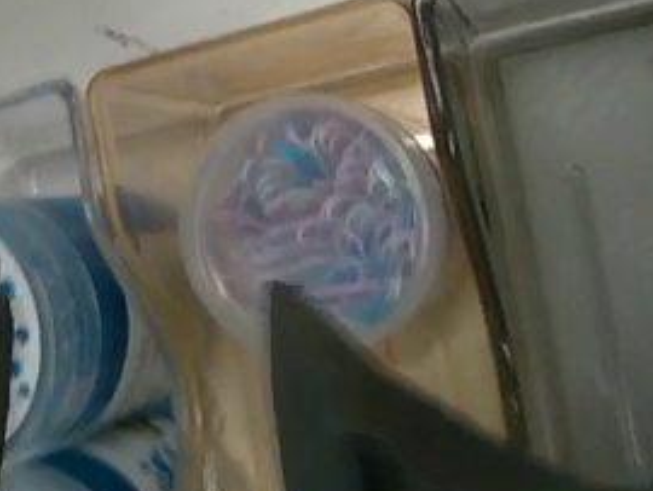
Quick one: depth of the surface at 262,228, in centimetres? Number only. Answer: 22.2
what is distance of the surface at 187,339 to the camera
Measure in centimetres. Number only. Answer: 23.6
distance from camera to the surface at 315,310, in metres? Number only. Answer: 0.132
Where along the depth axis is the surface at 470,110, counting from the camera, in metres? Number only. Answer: 0.251
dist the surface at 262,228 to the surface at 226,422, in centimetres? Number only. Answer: 5.5
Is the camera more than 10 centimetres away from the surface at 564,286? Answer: yep
